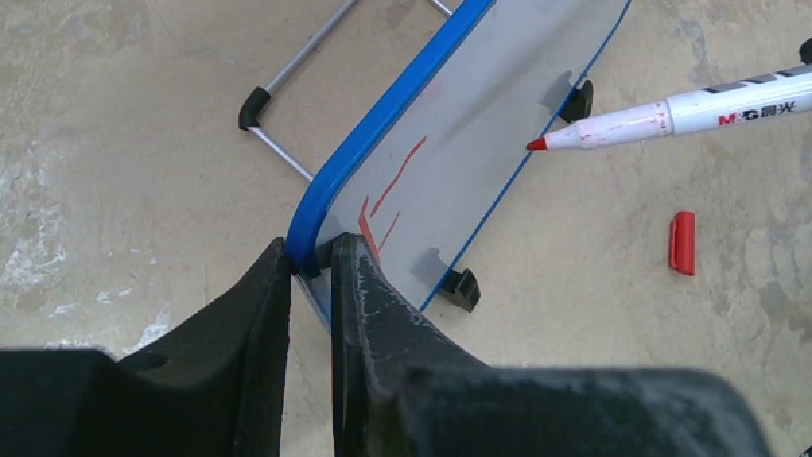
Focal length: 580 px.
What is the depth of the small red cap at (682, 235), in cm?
38.4
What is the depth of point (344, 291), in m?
0.10
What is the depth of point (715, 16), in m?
0.45
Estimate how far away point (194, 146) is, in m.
0.32
